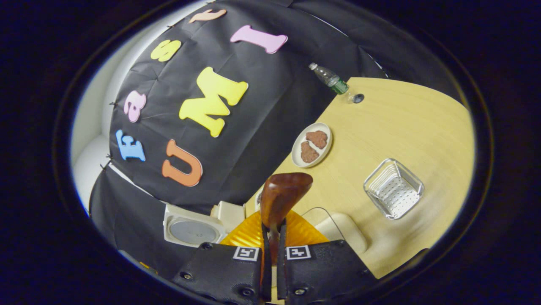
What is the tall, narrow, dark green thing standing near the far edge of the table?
A bottle

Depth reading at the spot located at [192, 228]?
0.350 m

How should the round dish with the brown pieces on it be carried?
Keep it level and move slowly

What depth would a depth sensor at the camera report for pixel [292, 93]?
0.612 m

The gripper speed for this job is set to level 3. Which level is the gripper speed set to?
The gripper speed is set to level 3.

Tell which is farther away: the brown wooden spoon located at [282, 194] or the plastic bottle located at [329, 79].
The plastic bottle

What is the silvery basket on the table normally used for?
It is normally used for holding or draining food.

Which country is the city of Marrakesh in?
Marrakesh is in Morocco.

